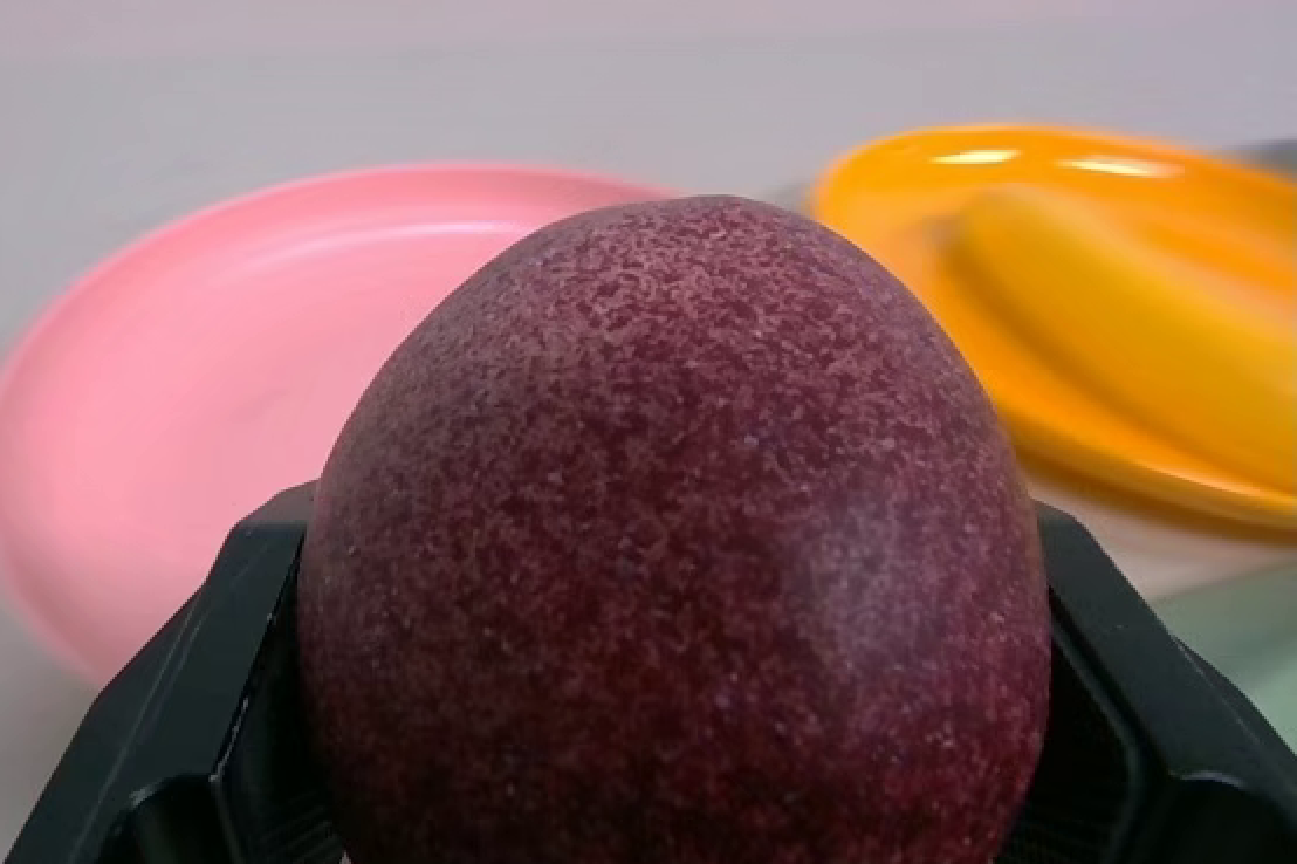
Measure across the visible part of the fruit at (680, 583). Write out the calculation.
True size ≈ 5.3 cm
Edge pixels: (300, 583), (1042, 583)
Size in the image = 1042 - 300 = 742 px
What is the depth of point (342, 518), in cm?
6.6
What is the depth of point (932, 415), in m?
0.063
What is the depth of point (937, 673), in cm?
5.7
